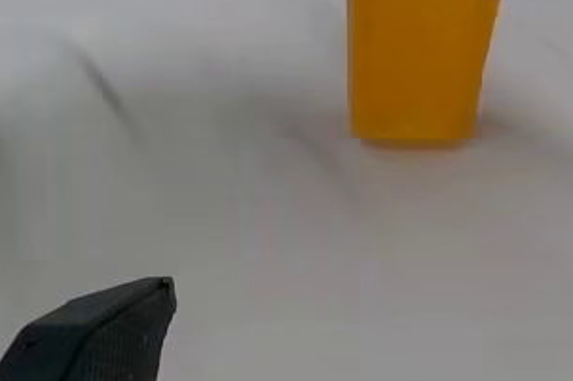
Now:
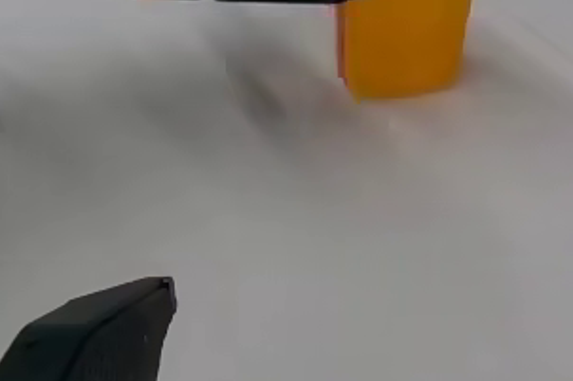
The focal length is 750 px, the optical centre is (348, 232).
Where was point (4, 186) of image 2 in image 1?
[50, 177]
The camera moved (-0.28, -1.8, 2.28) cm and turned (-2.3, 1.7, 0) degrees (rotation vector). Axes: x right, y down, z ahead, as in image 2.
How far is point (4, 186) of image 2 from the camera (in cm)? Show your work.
In image 1: (50, 177)
Lens distortion: small
With the camera's turn undone = (50, 177) rotated by (2.3, -1.7, 0) degrees = (23, 146)
Disparity in y = 146 - 186 = -40 px
Pixels from centre = 146 - 232 = -86 px
Depth = (focal length * move down - pixels from centre * move ahead) / disparity = (750 * (-1.8) - (-86) * 2.28) / (-40) = (-1350 - (-196.08)) / (-40) = -1153.92 / (-40) = 28.8 cm
